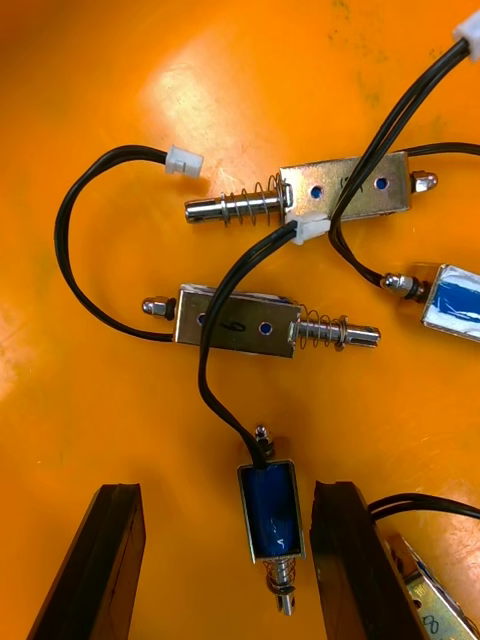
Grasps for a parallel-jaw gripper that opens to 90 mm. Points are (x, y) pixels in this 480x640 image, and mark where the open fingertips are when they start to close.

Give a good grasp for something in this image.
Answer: [[201, 498], [334, 462]]

